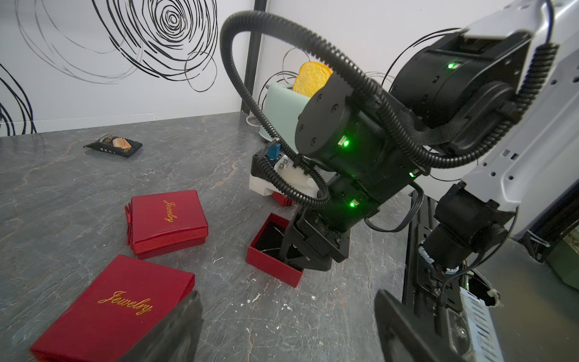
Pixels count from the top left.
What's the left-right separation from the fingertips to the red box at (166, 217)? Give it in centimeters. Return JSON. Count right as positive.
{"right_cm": -16.4}
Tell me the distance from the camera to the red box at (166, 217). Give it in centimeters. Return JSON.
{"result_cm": 27.3}
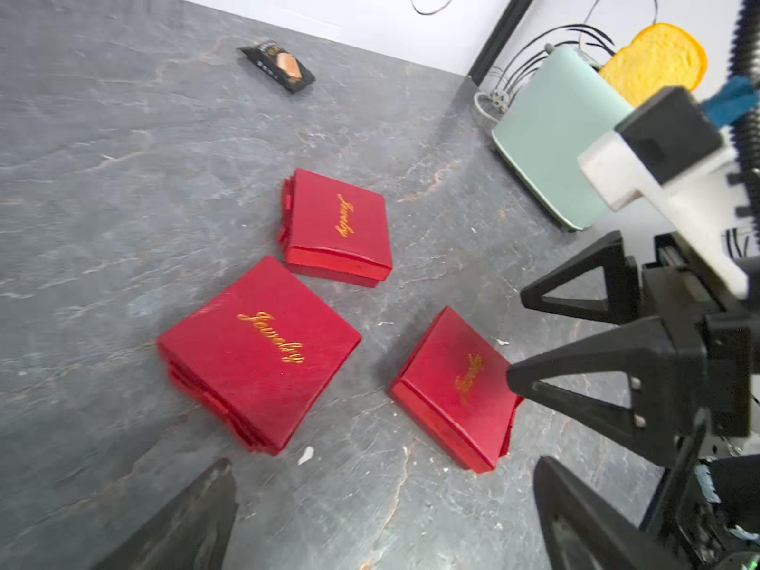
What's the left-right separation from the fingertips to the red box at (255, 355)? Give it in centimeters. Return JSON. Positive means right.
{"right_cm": -7.3}
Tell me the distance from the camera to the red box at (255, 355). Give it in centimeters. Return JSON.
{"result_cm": 18.2}
